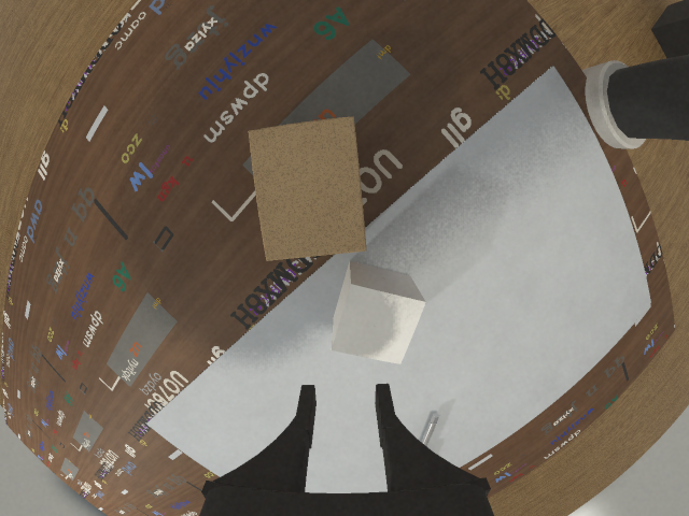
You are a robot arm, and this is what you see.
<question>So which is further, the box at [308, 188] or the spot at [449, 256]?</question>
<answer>the spot at [449, 256]</answer>
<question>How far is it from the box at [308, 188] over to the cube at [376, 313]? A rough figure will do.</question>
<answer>about 9 centimeters</answer>
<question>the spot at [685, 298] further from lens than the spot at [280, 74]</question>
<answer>yes</answer>
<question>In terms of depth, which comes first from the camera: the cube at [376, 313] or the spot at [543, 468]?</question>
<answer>the cube at [376, 313]</answer>
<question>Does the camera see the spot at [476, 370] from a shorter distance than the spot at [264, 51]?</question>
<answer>no</answer>
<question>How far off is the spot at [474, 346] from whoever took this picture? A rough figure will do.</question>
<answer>about 27 centimeters</answer>
